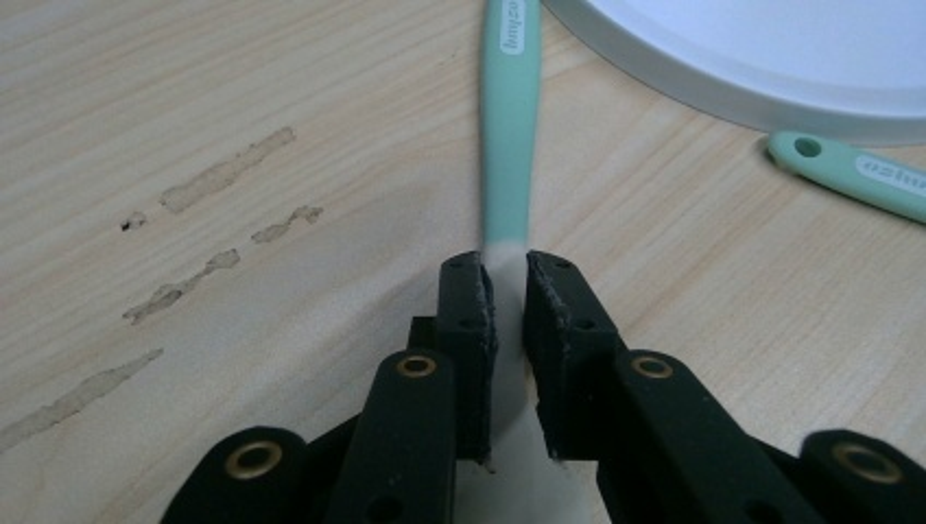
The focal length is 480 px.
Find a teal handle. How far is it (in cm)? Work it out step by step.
Position in the image: (883, 182)
Opposite edges: (842, 192), (858, 149)
Size in the image = √((858 - 842)² + (192 - 149)²) = 46 px
Physical size ≈ 1.3 cm
Depth = focal length · physical size / size in the image = 480 · 1.3 / 46 = 13.6 cm
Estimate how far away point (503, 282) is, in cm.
9.9
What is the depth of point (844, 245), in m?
0.126
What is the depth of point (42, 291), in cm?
11.3
